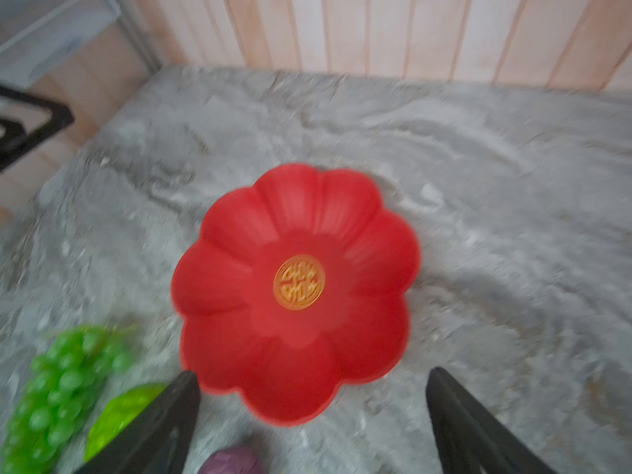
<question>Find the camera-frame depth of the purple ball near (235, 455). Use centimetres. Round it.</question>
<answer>21</answer>
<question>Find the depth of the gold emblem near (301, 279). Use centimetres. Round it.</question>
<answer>31</answer>
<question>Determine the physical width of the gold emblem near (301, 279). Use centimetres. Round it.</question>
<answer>6</answer>
